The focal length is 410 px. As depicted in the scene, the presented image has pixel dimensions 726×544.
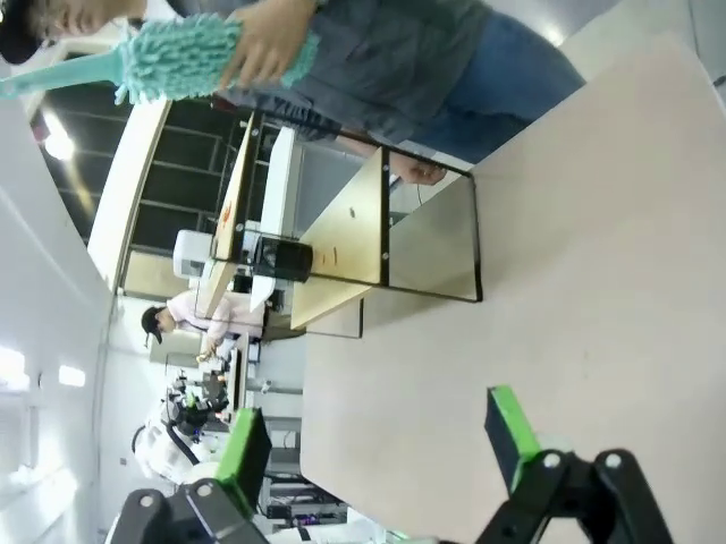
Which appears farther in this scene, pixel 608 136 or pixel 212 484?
pixel 608 136

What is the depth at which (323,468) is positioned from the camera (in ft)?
3.65

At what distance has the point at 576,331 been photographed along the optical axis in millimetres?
454

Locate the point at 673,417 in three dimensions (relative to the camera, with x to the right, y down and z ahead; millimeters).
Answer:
(306, 128, 301)

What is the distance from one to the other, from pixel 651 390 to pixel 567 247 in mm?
219

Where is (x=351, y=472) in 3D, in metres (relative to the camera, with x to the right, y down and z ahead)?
(-0.013, 0.474, 0.977)

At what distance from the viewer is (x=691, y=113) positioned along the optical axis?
29.6 centimetres

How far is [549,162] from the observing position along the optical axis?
1.728 feet

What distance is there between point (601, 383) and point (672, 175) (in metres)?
0.24

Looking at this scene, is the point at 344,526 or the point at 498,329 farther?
the point at 344,526

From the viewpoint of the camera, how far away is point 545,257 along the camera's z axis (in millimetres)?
527

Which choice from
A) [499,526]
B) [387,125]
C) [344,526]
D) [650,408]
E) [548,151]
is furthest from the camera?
[344,526]

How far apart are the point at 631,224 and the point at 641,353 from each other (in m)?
0.14

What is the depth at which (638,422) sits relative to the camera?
342 mm

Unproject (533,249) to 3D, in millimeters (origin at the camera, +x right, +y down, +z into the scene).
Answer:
(253, -50, 553)

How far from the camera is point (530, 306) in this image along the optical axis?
0.55 m

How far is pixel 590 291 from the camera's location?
442 mm

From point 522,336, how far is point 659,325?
22.7cm

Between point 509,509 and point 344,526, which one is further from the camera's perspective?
point 344,526

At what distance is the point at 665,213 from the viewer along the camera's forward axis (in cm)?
34.1

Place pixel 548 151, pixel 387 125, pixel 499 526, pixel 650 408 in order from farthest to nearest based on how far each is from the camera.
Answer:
pixel 387 125 > pixel 548 151 > pixel 650 408 > pixel 499 526

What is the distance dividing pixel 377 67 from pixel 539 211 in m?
0.35

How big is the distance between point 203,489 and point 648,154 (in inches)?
19.34
